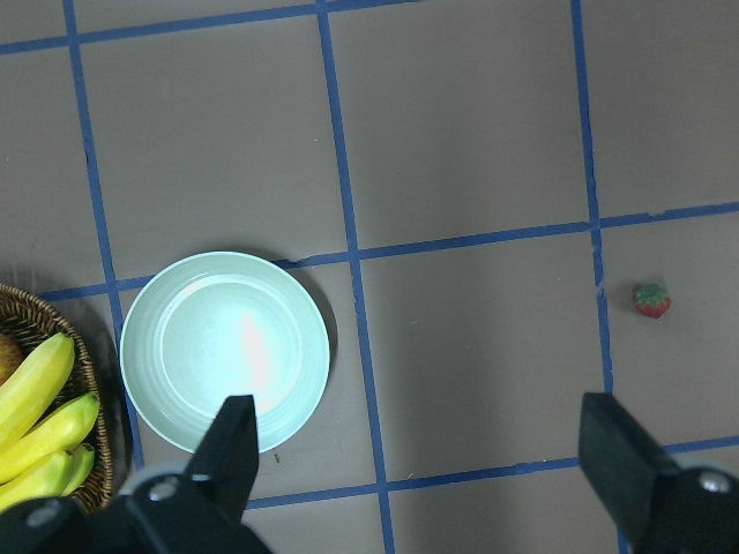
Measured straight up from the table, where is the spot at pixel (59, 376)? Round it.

approximately 6 cm

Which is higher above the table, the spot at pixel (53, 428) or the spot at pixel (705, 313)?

the spot at pixel (53, 428)

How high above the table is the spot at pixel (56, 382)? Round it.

approximately 6 cm

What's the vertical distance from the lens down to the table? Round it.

approximately 52 cm

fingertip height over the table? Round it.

approximately 37 cm

